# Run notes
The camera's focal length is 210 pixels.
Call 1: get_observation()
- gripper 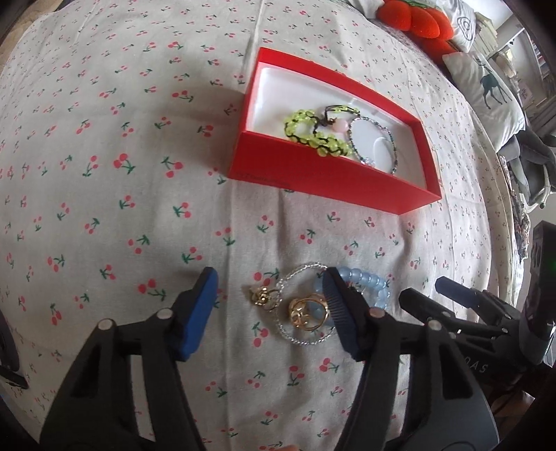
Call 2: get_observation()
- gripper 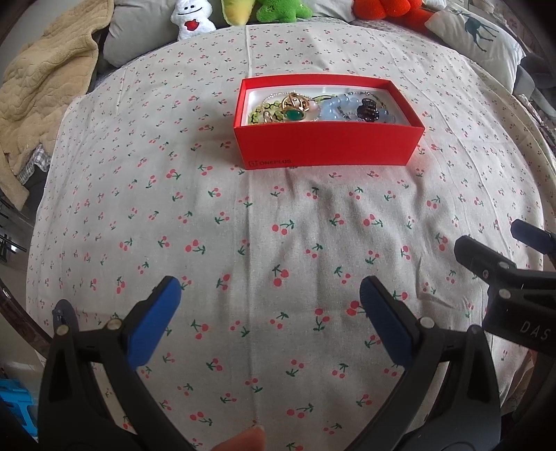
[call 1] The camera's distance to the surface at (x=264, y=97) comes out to 13.0 centimeters.
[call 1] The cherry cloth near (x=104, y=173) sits 11.4 centimeters from the camera.
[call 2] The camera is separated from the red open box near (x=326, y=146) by 17.9 centimeters.
